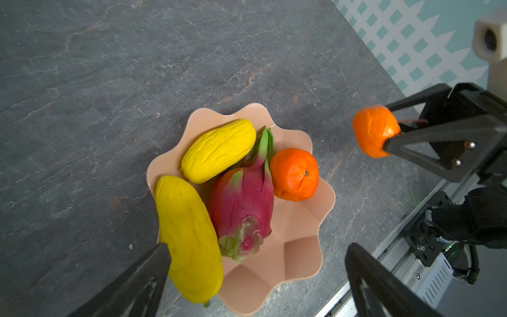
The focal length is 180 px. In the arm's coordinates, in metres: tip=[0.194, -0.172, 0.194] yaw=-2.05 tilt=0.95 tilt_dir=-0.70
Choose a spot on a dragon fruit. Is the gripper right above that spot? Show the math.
Dragon fruit: at (240, 209)
Where the gripper would land: (224, 251)
Error right in the picture ≈ 0.013 m
Error up in the picture ≈ 0.038 m
Picture right, in the arm's axes = (cos(yaw), sin(yaw)) = (cos(-2.05), sin(-2.05)) = (-0.461, -0.887)
Picture up, in the arm's axes = (-sin(yaw), cos(yaw)) = (0.887, -0.461)
Move = error right × picture right + error up × picture up = 0.013 × (-0.461, -0.887) + 0.038 × (0.887, -0.461) = (0.028, -0.029) m
Goal = tip + move = (0.194, -0.172) + (0.028, -0.029) = (0.222, -0.201) m
Distance to move = √(0.028² + (-0.029)²) = 0.040 m
Lined up (within 0.02 m)? 0.040 ≥ 0.02, so no
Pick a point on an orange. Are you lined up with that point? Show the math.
Orange: at (293, 165)
Where the gripper would land: (224, 251)
Error right in the picture ≈ 0.081 m
Error up in the picture ≈ 0.093 m
Picture right, in the arm's axes = (cos(yaw), sin(yaw)) = (cos(-2.05), sin(-2.05)) = (-0.461, -0.887)
Picture up, in the arm's axes = (-sin(yaw), cos(yaw)) = (0.887, -0.461)
Move = error right × picture right + error up × picture up = 0.081 × (-0.461, -0.887) + 0.093 × (0.887, -0.461) = (0.045, -0.115) m
Goal = tip + move = (0.194, -0.172) + (0.045, -0.115) = (0.239, -0.287) m
Distance to move = √(0.045² + (-0.115)²) = 0.123 m
Lined up (within 0.02 m)? 0.123 ≥ 0.02, so no
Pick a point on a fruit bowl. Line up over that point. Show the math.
Fruit bowl: at (287, 259)
Where the gripper would land: (224, 251)
Error right in the picture ≈ 0.091 m
Error up in the picture ≈ -0.011 m
Picture right, in the arm's axes = (cos(yaw), sin(yaw)) = (cos(-2.05), sin(-2.05)) = (-0.461, -0.887)
Picture up, in the arm's axes = (-sin(yaw), cos(yaw)) = (0.887, -0.461)
Move = error right × picture right + error up × picture up = 0.091 × (-0.461, -0.887) + (-0.011) × (0.887, -0.461) = (-0.052, -0.076) m
Goal = tip + move = (0.194, -0.172) + (-0.052, -0.076) = (0.142, -0.248) m
Distance to move = √((-0.052)² + (-0.076)²) = 0.092 m
Already lined up (within 0.02 m)? 0.092 ≥ 0.02, so no
